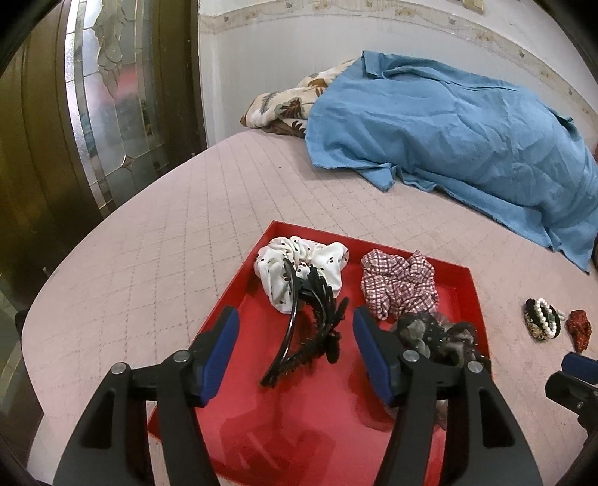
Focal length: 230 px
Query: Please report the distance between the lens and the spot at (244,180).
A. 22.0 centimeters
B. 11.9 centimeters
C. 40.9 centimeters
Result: C.
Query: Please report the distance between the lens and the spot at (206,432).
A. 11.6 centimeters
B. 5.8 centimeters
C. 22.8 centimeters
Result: A.
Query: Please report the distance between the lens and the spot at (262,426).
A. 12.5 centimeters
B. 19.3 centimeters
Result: A.
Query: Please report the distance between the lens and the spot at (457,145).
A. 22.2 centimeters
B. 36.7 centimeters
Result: B.
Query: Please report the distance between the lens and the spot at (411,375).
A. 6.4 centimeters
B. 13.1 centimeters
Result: A.
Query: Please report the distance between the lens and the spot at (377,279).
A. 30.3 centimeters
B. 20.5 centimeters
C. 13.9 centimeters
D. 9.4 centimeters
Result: B.
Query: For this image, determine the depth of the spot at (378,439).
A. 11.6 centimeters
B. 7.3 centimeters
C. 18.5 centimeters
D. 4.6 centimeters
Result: A.
